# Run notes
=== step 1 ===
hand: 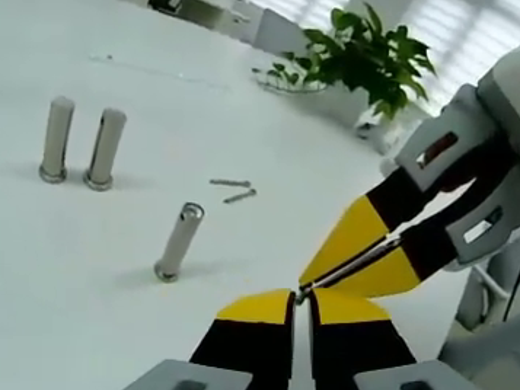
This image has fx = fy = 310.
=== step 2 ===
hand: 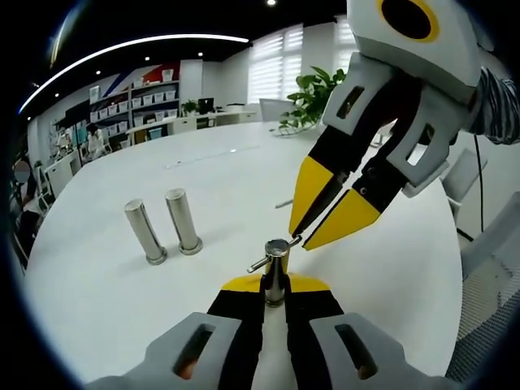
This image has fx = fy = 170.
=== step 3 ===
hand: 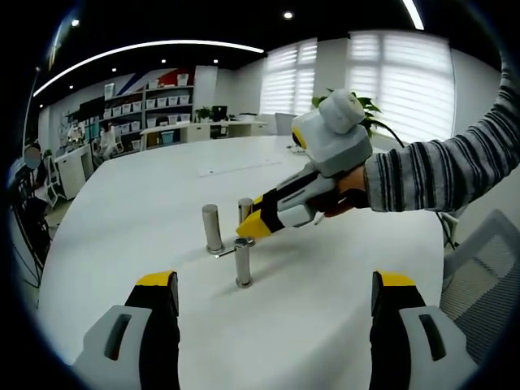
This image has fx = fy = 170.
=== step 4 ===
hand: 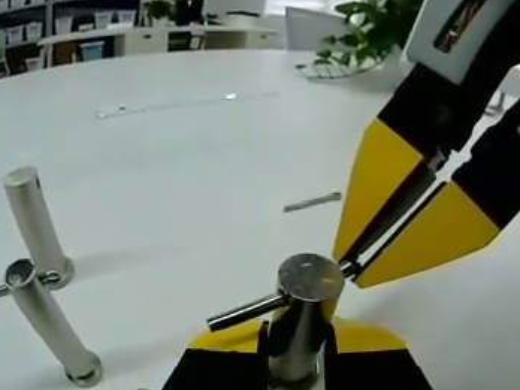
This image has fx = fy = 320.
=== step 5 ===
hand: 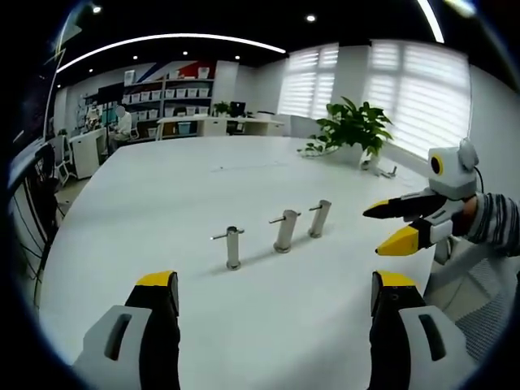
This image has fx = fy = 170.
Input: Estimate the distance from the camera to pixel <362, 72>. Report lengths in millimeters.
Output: Approximately 1959 millimeters
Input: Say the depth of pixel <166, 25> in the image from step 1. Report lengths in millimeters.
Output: Approximately 811 millimeters
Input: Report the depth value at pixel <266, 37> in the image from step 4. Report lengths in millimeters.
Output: Approximately 2954 millimeters
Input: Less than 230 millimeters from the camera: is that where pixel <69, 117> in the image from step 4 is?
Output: No
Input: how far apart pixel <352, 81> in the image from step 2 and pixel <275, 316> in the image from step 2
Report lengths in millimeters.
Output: Approximately 171 millimeters
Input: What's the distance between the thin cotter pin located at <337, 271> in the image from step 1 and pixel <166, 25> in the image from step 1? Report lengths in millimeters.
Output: Approximately 928 millimeters
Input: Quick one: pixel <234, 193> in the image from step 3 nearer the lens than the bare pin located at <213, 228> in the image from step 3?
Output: No
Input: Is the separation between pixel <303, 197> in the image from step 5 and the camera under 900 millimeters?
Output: Yes
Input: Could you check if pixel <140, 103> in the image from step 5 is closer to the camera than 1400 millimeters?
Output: No
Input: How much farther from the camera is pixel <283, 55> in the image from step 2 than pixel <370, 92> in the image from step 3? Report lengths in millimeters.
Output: 734 millimeters
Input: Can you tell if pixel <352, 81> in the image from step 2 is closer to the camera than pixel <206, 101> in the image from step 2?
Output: Yes
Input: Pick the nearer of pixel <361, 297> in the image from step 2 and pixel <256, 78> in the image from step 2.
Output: Pixel <361, 297> in the image from step 2
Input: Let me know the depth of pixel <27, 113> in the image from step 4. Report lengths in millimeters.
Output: Approximately 389 millimeters
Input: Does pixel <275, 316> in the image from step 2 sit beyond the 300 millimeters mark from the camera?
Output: No
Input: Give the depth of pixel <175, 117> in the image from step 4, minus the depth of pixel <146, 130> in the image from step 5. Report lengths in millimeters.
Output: -3228 millimeters
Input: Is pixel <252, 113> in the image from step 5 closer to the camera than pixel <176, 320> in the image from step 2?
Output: No
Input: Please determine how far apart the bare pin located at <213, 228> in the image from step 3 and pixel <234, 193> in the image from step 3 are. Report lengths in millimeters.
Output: Approximately 180 millimeters
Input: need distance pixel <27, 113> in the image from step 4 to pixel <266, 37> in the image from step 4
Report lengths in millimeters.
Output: Approximately 2997 millimeters
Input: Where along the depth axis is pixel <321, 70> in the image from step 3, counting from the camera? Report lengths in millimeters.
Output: Approximately 2343 millimeters
